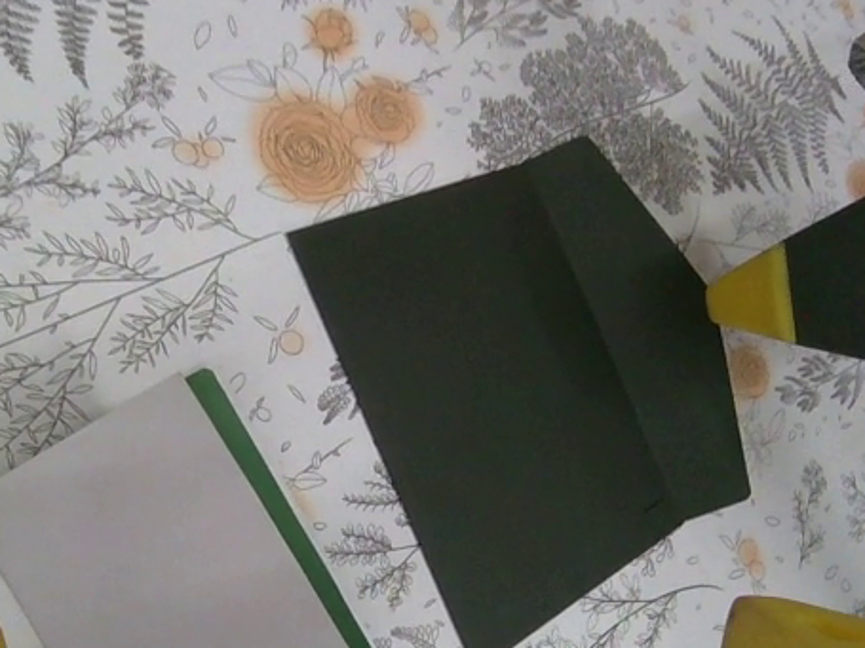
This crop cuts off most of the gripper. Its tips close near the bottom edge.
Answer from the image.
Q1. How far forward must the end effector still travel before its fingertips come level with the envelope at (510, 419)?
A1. 189 mm.

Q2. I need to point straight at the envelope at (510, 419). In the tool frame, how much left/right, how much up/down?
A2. 64 mm to the right and 75 mm down.

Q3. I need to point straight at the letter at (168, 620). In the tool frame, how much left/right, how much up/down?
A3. 51 mm to the left and 79 mm down.

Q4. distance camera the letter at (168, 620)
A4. 204 mm.

